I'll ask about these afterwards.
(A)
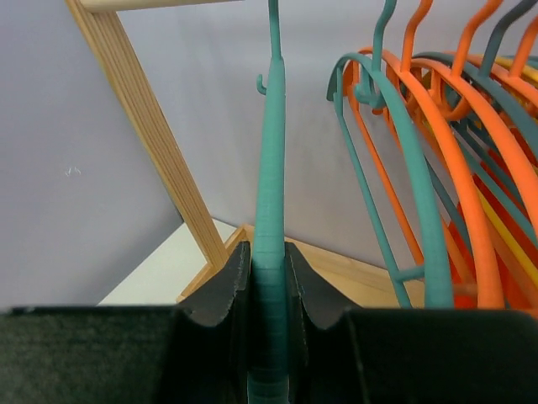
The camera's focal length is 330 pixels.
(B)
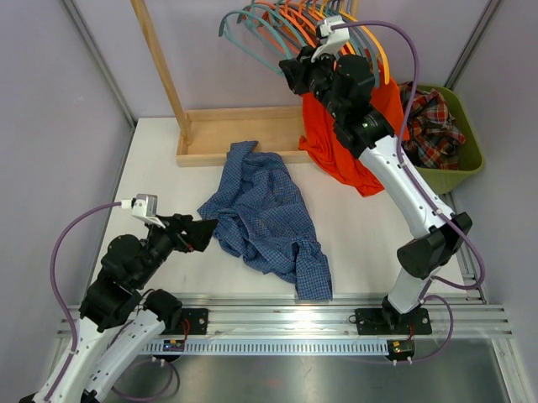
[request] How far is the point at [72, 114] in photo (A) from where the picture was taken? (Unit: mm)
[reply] 634 mm
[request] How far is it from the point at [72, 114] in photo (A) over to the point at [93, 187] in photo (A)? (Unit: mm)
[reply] 158 mm
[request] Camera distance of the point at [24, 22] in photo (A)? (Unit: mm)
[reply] 536 mm
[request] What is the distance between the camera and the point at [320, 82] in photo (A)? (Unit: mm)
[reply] 452 mm
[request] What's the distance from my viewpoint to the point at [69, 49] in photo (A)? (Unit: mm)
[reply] 598 mm
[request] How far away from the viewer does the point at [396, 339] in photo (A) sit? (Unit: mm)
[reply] 31 mm
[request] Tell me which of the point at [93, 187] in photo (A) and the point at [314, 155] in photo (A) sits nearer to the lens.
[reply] the point at [314, 155] in photo (A)
